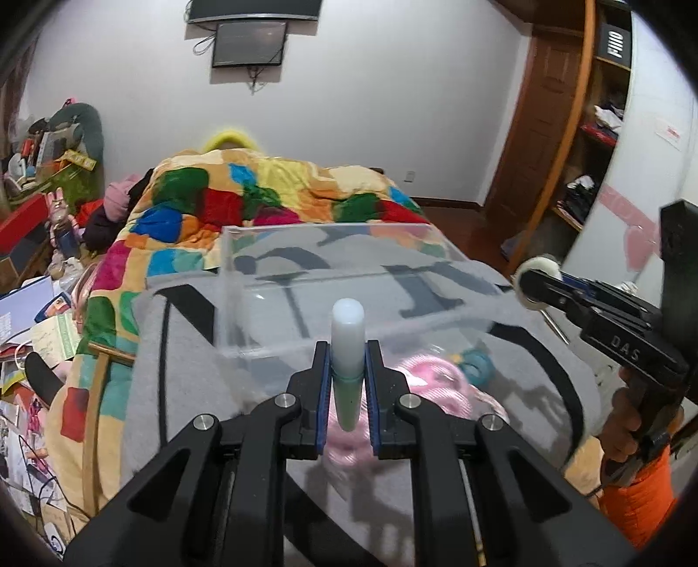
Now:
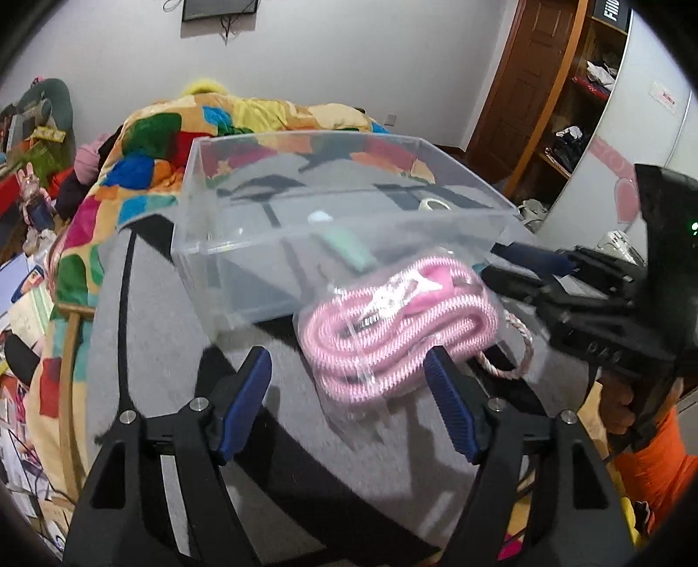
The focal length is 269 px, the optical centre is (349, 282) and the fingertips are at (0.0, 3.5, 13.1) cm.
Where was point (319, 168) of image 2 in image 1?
[336, 243]
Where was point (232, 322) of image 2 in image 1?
[256, 395]
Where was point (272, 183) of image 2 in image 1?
[293, 256]
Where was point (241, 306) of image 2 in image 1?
[264, 385]
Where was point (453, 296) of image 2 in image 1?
[434, 390]
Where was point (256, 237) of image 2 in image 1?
[283, 345]
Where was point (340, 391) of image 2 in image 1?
[336, 456]
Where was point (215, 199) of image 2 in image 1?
[241, 278]
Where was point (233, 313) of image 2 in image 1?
[258, 390]
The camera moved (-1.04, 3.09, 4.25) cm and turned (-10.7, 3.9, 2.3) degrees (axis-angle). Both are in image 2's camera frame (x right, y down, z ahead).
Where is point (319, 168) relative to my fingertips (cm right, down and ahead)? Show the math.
Same point in image 1: (336, 243)
Lens distortion: too large to triangulate
Depth ≈ 26.7 cm
Right of the camera ≈ -3.2 cm
Down from the camera ≈ -12.1 cm
From the fingertips = (right, down, depth) − fingertips = (-3.2, -12.1, 26.7) − (0.0, 3.5, 13.1) = (-3.2, -15.6, 13.6) cm
Between the fingers? no
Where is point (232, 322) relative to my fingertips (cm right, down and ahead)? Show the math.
Same point in image 1: (256, 395)
Lens distortion: too large to triangulate
Depth ≈ 15.5 cm
Right of the camera ≈ -7.3 cm
Down from the camera ≈ 2.5 cm
From the fingertips = (right, down, depth) − fingertips = (-7.3, 2.5, 15.5) − (0.0, 3.5, 13.1) = (-7.3, -1.0, 2.4) cm
Between the fingers? no
